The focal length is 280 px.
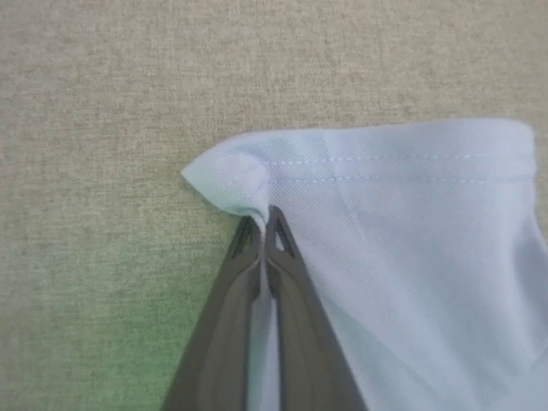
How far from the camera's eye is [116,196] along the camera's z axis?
88 mm

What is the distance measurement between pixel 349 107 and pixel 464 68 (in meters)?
0.050

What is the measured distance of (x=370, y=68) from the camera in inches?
4.00

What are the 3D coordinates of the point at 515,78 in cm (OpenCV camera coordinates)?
(9.4, -5.0, 10.9)

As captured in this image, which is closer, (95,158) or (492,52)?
(95,158)

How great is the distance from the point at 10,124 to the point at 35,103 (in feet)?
0.036

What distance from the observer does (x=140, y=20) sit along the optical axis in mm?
93

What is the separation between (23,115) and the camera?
0.086 meters

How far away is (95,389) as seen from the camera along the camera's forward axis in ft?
0.277

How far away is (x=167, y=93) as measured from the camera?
92mm

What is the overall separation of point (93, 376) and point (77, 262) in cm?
3.7

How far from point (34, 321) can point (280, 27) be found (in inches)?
5.17

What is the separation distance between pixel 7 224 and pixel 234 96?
0.087 meters

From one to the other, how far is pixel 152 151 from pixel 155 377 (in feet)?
0.241

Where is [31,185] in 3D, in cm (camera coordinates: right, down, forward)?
(-8.0, -0.6, 8.5)

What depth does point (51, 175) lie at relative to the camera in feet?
0.281

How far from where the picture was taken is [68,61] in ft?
0.292

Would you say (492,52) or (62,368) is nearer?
(62,368)

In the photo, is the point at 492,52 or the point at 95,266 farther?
the point at 492,52

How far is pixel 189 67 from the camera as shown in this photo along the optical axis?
0.094 m

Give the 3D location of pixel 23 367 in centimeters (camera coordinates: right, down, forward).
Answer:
(-8.1, 5.3, 8.2)
